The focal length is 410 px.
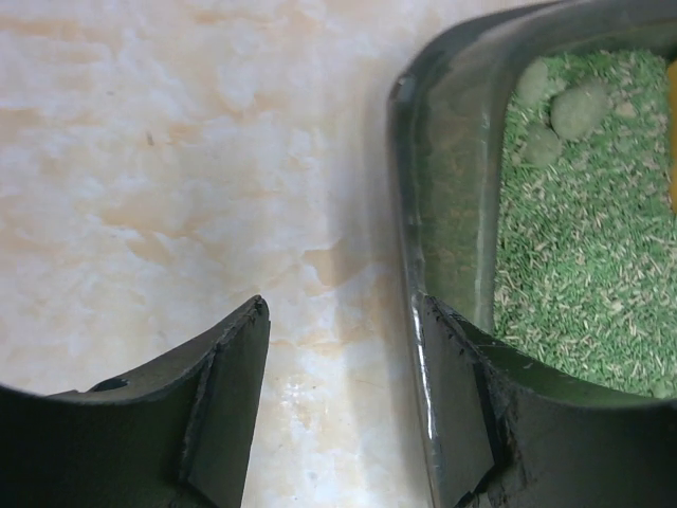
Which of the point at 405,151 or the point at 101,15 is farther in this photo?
the point at 101,15

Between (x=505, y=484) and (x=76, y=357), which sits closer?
(x=505, y=484)

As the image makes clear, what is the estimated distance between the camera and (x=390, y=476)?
0.282 m

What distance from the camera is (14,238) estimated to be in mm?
237

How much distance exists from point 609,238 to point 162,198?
289mm

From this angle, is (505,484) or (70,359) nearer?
(505,484)

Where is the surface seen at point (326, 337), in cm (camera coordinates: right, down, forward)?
(-1.1, 5.4, 27.0)

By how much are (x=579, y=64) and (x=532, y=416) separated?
27.6cm

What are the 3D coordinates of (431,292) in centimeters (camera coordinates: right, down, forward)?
(4.3, 1.9, 20.3)

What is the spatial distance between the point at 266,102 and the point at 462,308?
0.561 ft

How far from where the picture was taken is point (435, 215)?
20.0 cm

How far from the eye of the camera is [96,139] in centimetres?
24.2

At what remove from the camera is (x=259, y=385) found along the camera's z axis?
0.133 meters

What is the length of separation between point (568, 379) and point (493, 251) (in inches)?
4.13

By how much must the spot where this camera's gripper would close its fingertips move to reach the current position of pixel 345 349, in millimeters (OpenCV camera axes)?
(0, 43, 123)

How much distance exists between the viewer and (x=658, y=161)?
0.275 m

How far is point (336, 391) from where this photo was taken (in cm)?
27.3

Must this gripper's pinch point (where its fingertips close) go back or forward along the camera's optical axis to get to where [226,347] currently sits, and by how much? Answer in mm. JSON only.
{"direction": "back", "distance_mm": 52}

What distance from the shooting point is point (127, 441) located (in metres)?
0.054

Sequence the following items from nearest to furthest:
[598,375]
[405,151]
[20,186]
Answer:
1. [405,151]
2. [20,186]
3. [598,375]

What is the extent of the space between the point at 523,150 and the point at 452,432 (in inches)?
8.08

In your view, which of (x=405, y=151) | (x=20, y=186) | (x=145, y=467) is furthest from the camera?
(x=20, y=186)

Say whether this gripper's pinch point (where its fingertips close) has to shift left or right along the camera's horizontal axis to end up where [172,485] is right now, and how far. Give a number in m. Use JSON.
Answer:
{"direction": "left", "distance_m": 0.030}

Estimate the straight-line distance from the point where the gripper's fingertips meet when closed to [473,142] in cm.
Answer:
8.7

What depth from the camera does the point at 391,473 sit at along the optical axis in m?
0.282

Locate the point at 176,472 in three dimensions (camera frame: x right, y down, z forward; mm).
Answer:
(-28, 37, 69)

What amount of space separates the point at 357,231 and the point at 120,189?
0.146 metres
